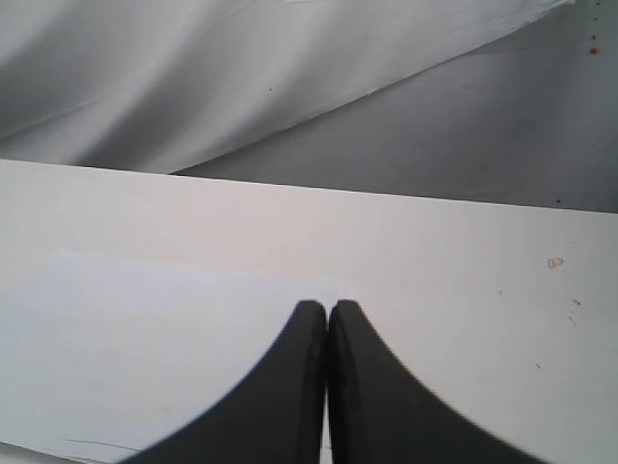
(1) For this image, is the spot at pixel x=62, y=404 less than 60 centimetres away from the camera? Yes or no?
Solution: yes
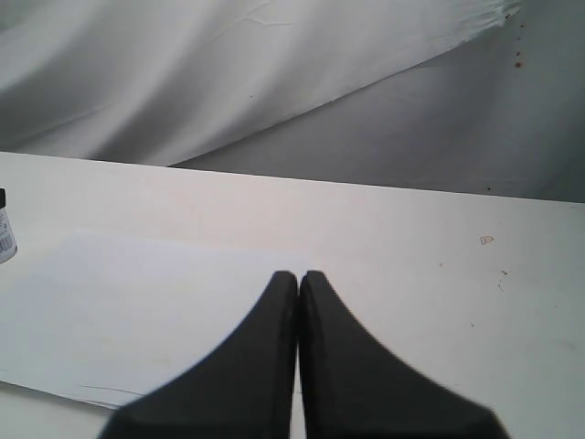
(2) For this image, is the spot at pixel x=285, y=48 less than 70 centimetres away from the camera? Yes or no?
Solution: no
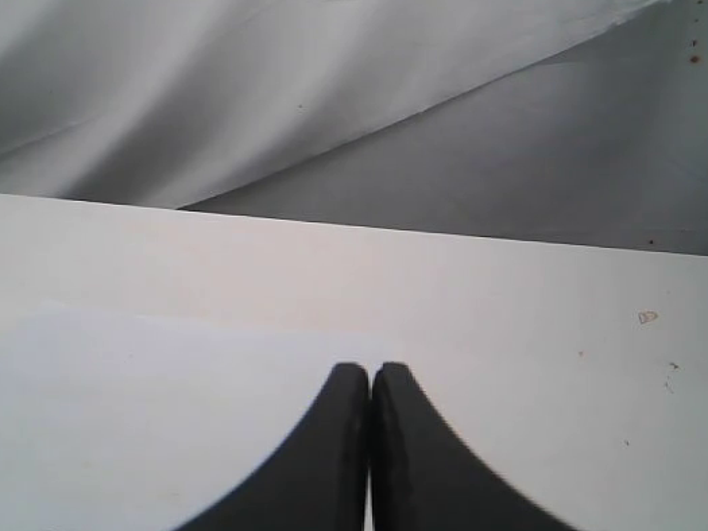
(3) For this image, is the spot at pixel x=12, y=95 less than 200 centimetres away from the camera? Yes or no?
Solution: yes
